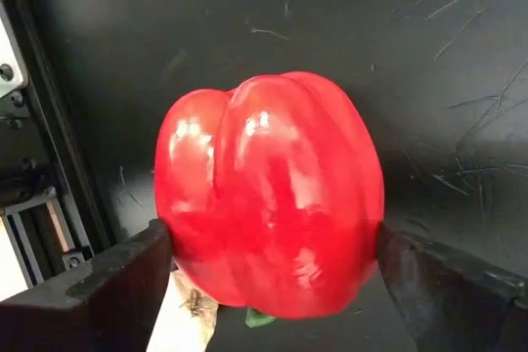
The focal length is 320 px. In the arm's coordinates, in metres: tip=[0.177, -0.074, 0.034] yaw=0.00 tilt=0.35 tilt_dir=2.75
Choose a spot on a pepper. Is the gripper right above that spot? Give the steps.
Pepper: at (268, 196)
Going straight down, the gripper lands at: (276, 234)
Offset right in the image ≈ 0.001 m
Offset up in the image ≈ 0.018 m
Image right, in the arm's axes = (cos(yaw), sin(yaw)) = (cos(0.00), sin(0.00)) = (1.000, 0.000)
Image up, in the arm's axes = (-sin(yaw), cos(yaw)) = (0.000, 1.000)
Move = offset right × image right + offset up × image up = 0.001 × (1.000, 0.000) + 0.018 × (0.000, 1.000) = (0.001, 0.018) m
New position = tip + move = (0.177, -0.074) + (0.001, 0.018) = (0.178, -0.056) m
Distance to move = √(0.001² + 0.018²) = 0.018 m
Lined up (within 0.02 m)? 0.018 < 0.02, so yes
